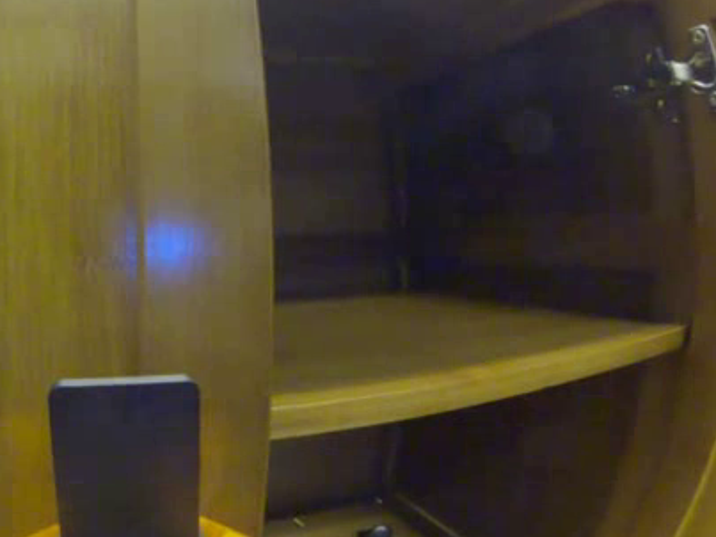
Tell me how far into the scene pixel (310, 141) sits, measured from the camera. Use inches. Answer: 22.2 inches
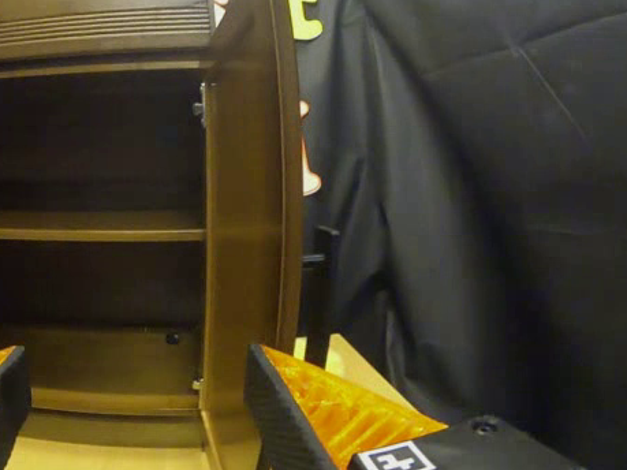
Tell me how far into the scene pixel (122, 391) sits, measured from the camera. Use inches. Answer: 23.6 inches
